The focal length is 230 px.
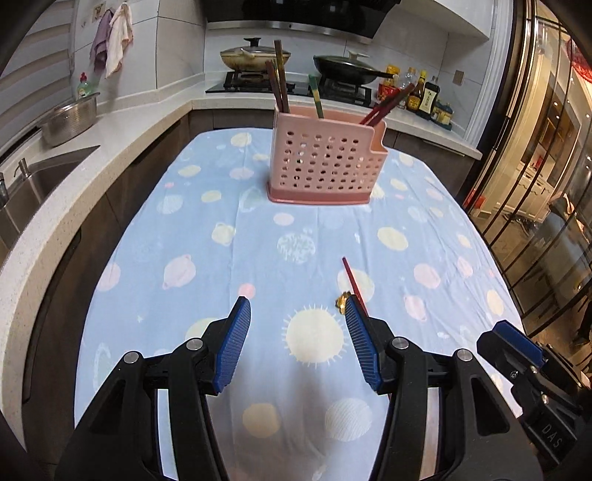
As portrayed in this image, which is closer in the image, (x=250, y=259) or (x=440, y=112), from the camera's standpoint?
(x=250, y=259)

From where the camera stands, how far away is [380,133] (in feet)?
1.113

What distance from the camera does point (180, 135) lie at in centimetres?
61.9

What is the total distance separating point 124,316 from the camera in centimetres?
19.0

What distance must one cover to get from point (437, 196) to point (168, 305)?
57.6 cm

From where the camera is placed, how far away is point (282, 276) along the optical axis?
0.265 m

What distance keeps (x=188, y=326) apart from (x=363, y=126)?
1.072 ft

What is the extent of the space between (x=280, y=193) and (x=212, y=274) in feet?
0.551

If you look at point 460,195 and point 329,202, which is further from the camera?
point 460,195

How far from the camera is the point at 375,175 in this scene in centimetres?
35.8

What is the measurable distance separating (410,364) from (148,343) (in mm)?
233

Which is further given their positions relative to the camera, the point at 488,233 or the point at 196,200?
the point at 488,233

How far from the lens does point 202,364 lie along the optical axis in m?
0.069

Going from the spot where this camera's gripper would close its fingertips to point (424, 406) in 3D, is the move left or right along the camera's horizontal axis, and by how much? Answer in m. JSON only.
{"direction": "right", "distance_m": 0.036}

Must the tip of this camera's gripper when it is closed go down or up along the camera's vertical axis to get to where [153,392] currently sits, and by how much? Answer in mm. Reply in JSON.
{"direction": "down", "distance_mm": 24}

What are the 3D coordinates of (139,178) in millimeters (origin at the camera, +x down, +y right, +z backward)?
(-144, -368, -426)

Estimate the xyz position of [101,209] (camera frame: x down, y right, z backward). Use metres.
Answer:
(-0.056, -0.363, -0.306)

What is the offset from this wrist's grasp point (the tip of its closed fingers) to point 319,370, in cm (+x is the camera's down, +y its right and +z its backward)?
(9.2, 2.2, -6.3)

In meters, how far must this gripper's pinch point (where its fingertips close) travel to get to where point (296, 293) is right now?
0.123

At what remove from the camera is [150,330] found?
18.9 centimetres

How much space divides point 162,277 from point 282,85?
26.8 centimetres

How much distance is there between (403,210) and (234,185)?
0.315 meters

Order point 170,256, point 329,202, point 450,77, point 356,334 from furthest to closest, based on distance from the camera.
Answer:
point 450,77
point 329,202
point 170,256
point 356,334

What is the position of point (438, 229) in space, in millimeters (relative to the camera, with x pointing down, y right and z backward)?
(-20, 274, -379)

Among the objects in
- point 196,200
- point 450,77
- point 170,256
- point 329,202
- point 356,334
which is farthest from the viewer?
point 450,77

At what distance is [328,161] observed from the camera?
315mm

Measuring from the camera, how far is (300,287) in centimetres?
25.8
